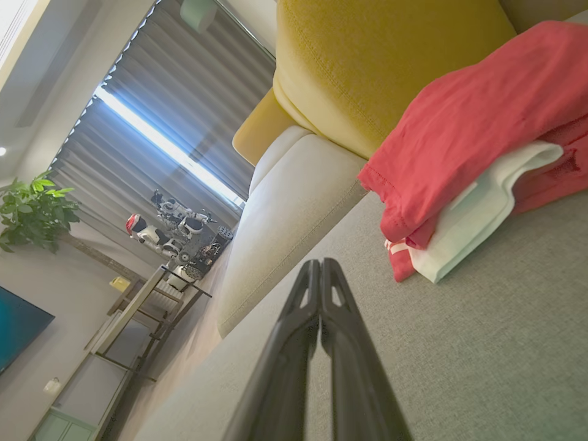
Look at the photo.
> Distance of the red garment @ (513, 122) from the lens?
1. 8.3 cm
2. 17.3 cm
2
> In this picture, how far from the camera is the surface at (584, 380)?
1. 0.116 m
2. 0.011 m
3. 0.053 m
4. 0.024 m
1
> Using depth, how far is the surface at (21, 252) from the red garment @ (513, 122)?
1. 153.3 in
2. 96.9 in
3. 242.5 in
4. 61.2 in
1
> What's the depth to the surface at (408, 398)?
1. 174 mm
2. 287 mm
1
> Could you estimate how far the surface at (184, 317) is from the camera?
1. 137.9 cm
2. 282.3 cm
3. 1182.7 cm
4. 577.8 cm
2
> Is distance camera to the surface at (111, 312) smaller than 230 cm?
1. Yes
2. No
2
